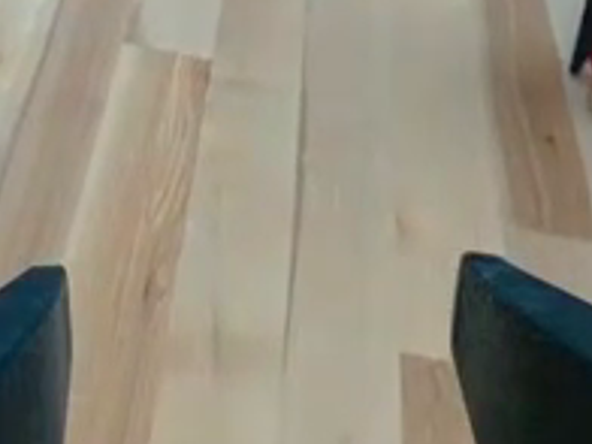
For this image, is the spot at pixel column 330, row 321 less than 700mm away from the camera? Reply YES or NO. YES
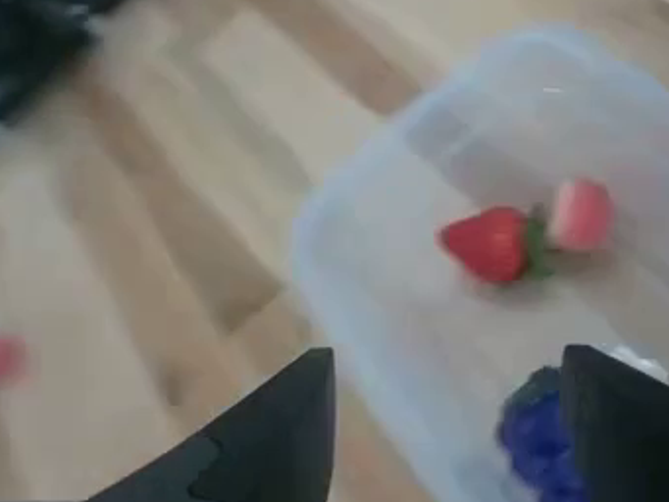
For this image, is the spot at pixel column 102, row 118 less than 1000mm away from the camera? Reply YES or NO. YES
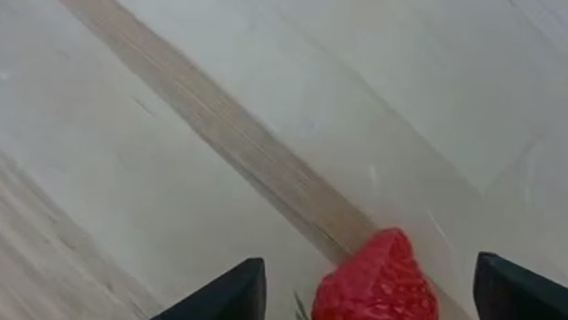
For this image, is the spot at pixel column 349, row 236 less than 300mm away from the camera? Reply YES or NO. YES
